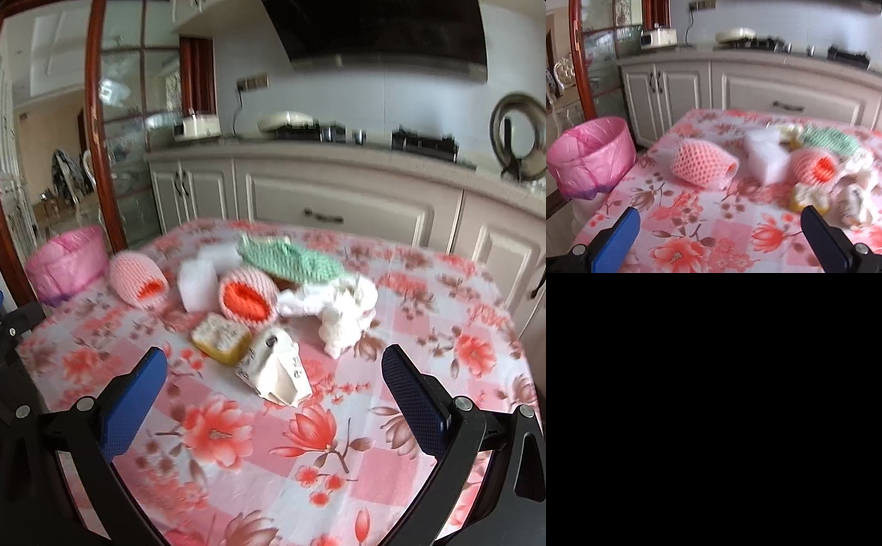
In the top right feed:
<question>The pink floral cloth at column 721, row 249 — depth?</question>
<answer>~236 millimetres</answer>
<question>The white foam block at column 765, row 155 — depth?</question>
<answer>~325 millimetres</answer>
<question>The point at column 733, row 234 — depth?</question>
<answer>~256 millimetres</answer>
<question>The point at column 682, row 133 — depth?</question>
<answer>~545 millimetres</answer>
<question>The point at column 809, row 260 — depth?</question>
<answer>~201 millimetres</answer>
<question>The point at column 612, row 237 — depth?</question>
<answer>~74 millimetres</answer>
